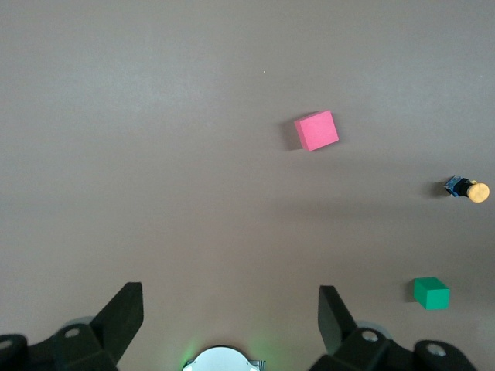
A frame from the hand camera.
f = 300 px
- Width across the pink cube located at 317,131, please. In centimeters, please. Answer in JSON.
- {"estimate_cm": 6.5}
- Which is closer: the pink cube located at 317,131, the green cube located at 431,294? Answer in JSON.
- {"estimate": "pink cube"}
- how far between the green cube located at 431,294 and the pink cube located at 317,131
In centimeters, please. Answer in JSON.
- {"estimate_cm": 44.2}
